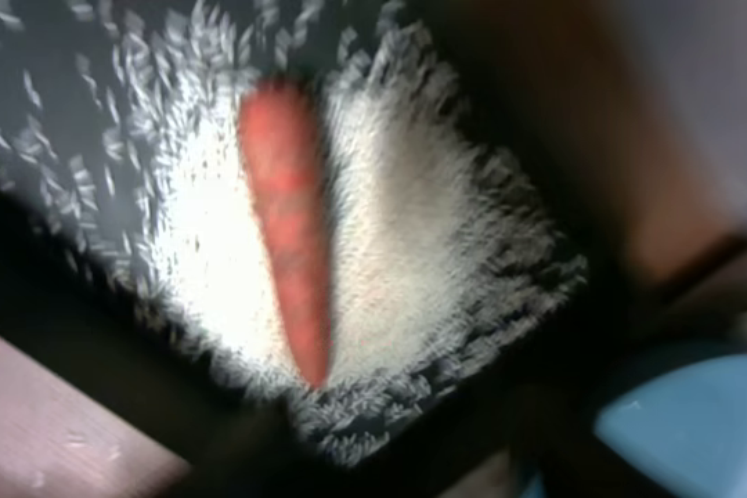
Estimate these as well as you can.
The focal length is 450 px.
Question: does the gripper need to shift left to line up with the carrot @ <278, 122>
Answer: yes

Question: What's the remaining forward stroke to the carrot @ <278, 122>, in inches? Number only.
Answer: 3.6

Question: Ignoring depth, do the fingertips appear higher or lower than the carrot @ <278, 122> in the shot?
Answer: lower

